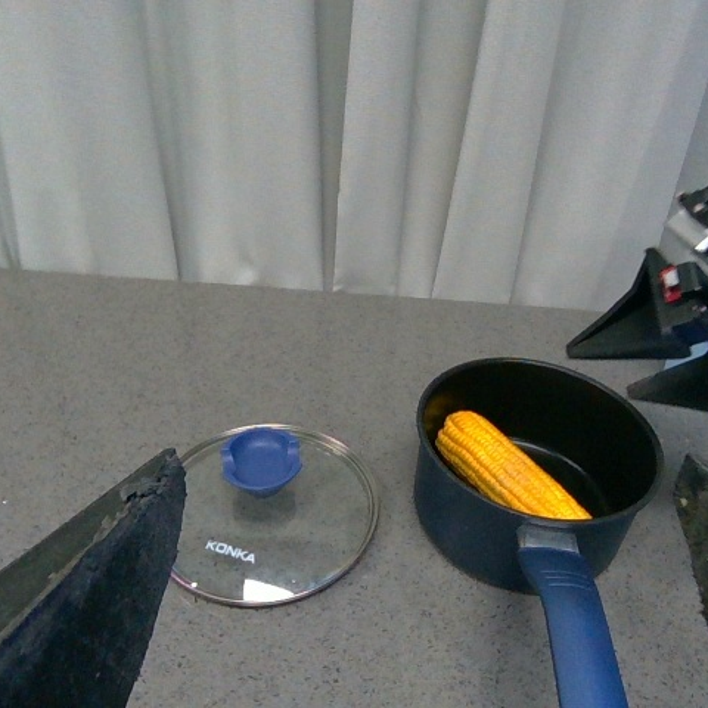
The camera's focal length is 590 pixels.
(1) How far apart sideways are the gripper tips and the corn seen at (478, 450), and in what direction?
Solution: 7 centimeters to the right.
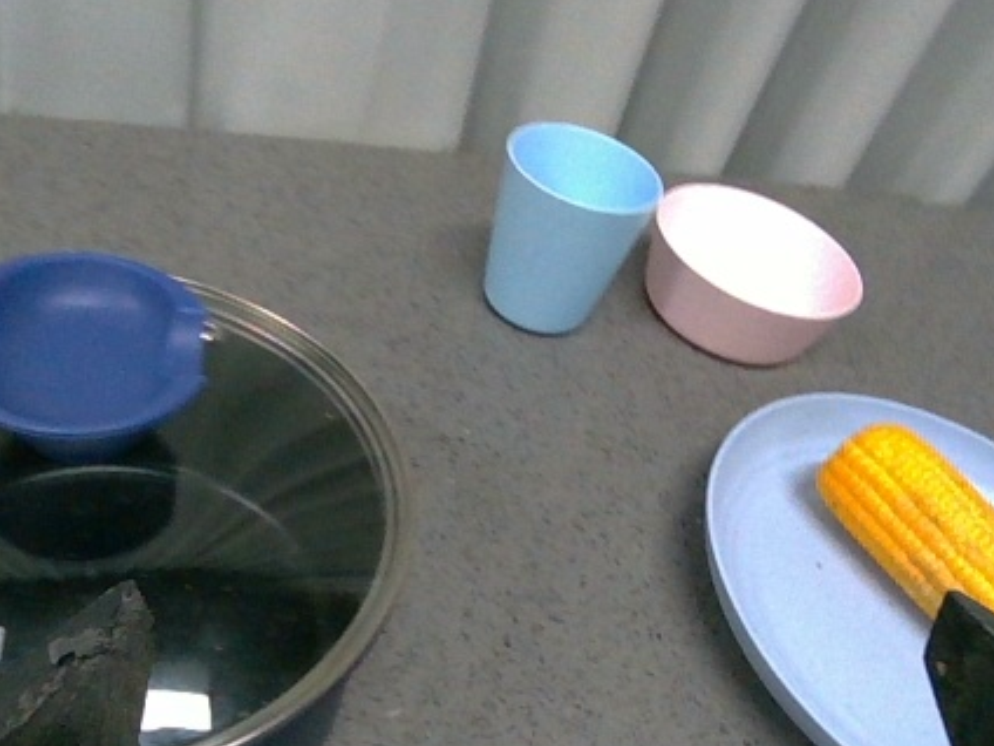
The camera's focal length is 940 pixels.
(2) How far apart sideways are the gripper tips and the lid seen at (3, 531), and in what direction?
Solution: 12 centimeters to the left.
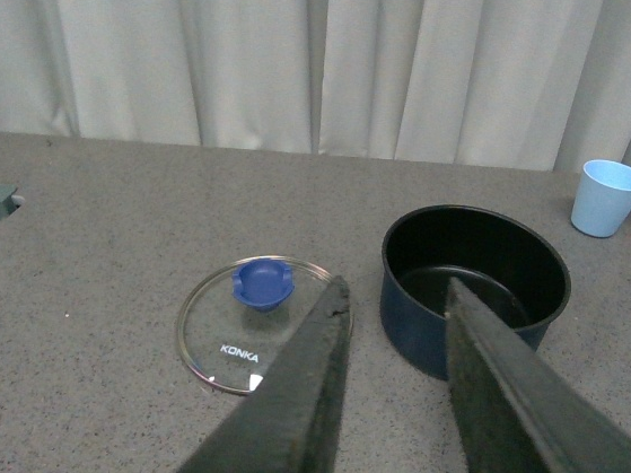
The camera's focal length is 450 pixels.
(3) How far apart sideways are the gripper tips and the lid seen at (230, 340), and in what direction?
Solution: 12 centimeters to the left.
